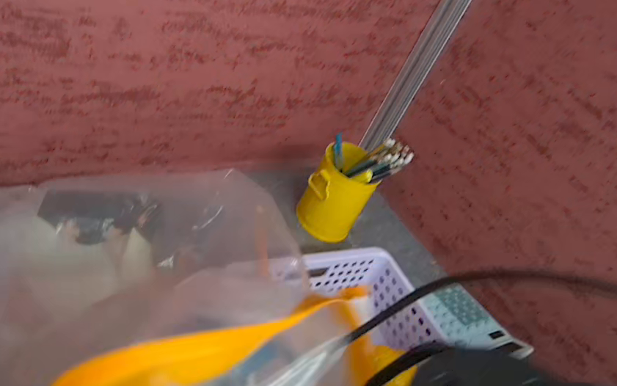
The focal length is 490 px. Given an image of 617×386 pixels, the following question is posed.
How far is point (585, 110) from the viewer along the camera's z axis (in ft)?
2.504

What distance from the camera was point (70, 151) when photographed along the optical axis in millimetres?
627

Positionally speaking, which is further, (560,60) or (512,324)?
(512,324)

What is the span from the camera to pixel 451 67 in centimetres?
90.9

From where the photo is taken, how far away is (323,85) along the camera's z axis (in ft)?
2.745

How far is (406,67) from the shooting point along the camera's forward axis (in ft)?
3.072

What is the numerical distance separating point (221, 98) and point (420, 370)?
60.0 cm

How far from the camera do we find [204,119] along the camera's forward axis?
728 mm

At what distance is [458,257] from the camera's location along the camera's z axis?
0.925m

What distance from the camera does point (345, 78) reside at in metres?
0.858

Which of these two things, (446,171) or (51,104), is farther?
(446,171)

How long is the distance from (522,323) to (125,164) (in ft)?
2.196

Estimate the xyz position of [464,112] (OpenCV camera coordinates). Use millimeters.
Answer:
(258, -128, 895)

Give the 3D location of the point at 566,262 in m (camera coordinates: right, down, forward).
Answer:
(0.373, 0.097, 0.797)

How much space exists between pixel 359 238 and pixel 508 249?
24.1 cm

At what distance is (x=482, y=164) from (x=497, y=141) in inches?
1.73

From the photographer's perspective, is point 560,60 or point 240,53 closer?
point 240,53

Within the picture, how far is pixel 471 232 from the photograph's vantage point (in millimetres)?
904

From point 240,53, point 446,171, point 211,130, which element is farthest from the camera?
point 446,171

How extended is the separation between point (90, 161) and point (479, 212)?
2.088 ft

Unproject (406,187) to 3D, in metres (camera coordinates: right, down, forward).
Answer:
(0.181, -0.009, 0.996)

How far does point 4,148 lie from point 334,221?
1.520 ft

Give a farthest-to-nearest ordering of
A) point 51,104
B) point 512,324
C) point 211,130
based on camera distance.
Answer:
point 512,324 → point 211,130 → point 51,104
